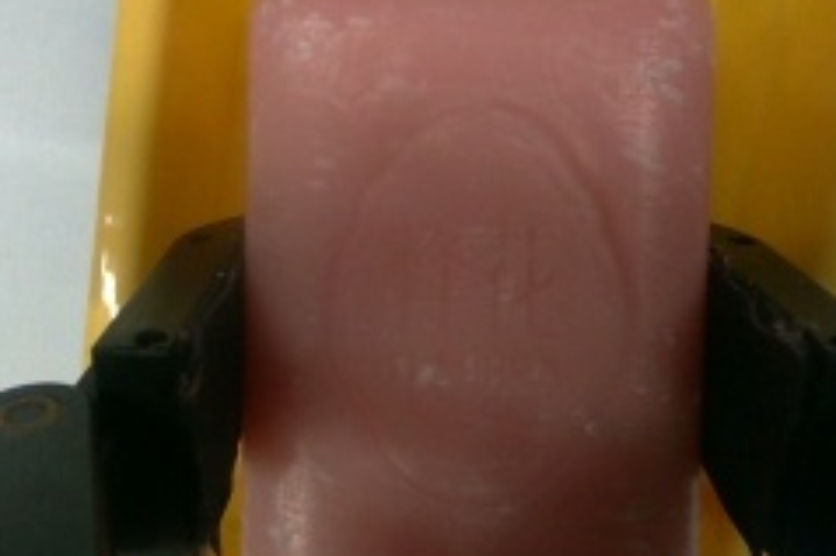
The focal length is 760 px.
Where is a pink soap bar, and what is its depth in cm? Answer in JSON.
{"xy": [480, 204], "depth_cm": 7.1}
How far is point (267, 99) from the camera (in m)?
0.073
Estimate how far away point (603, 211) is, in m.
0.071
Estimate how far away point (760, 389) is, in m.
0.071
